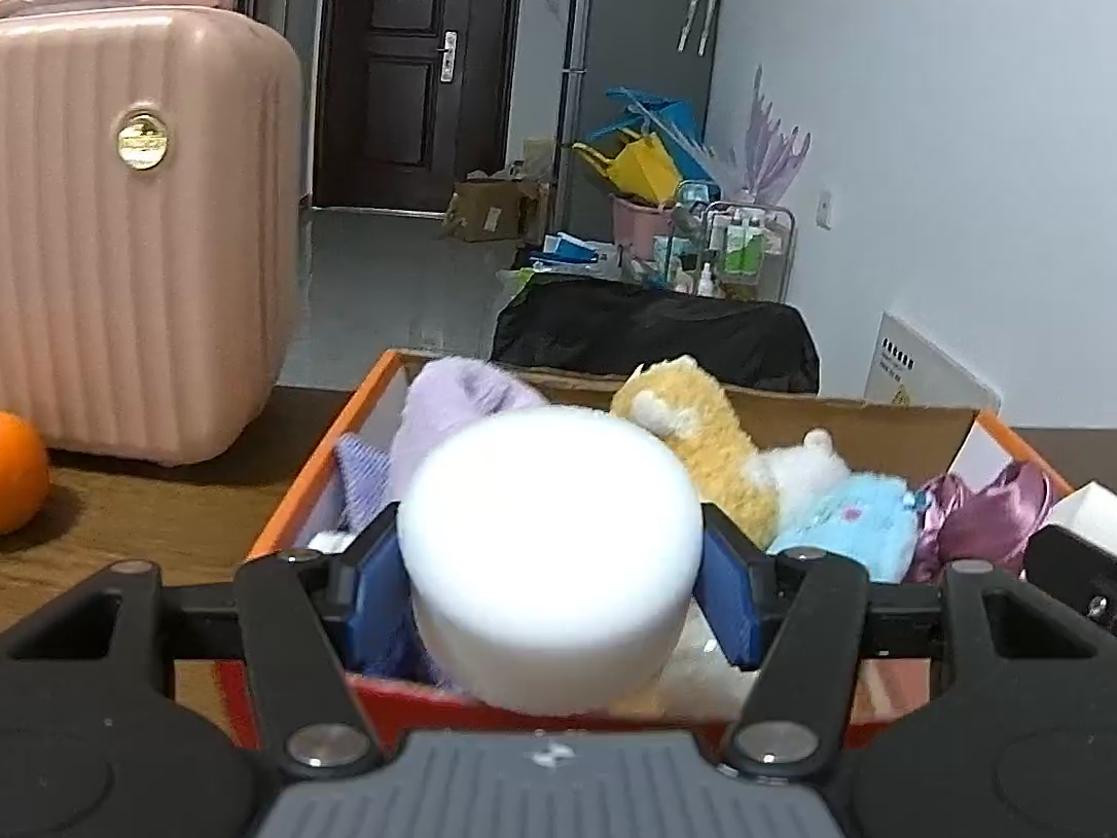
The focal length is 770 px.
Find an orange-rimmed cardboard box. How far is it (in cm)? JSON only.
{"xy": [916, 444], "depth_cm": 39.0}
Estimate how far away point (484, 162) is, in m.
4.584
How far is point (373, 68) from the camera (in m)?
4.308
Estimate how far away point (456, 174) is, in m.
4.589
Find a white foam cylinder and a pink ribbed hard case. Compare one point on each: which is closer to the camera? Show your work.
White foam cylinder: at (550, 527), depth ≈ 12.9 cm
Pink ribbed hard case: at (53, 184), depth ≈ 30.2 cm
Depths: 12.9 < 30.2
Closer: white foam cylinder
